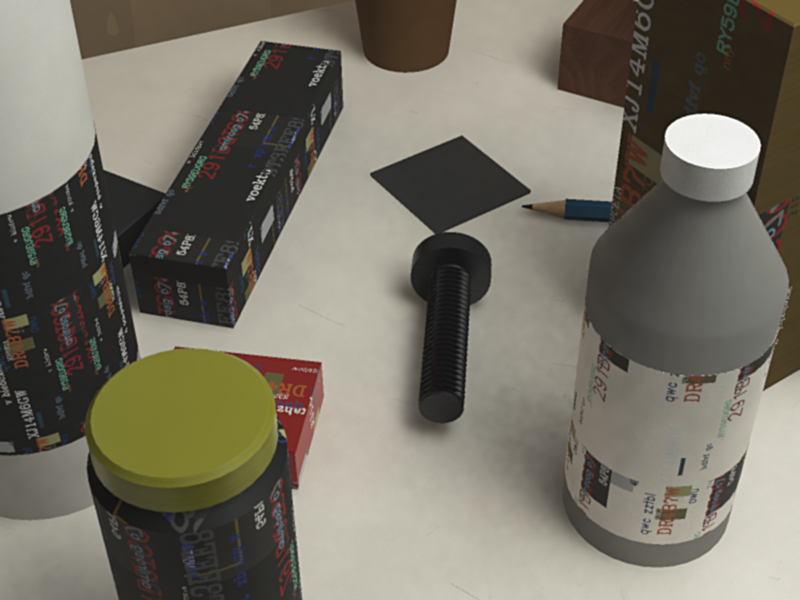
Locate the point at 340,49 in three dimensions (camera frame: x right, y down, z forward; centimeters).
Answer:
(-3.7, -15.4, 80.0)

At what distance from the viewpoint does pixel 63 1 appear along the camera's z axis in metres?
0.421

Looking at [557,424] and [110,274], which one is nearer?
[110,274]

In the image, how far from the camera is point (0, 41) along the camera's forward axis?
397mm

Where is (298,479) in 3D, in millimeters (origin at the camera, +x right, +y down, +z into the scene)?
(-42, 74, 541)

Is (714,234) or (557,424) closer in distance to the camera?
(714,234)

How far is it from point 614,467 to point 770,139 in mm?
132

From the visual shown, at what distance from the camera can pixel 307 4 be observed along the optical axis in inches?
42.54

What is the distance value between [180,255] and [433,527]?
0.174 metres

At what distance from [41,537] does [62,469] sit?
3.2cm

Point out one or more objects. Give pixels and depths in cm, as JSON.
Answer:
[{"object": "box", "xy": [238, 187], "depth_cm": 63.4}, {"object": "tile", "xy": [449, 184], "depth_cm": 69.5}]

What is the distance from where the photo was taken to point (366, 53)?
2.585 ft

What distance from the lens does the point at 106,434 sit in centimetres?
38.4

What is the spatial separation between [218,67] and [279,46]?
7.0cm

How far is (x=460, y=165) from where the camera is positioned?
2.320ft

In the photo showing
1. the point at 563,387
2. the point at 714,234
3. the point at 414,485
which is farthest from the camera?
the point at 563,387

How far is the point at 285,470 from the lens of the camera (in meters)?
0.402

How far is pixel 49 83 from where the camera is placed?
16.58 inches
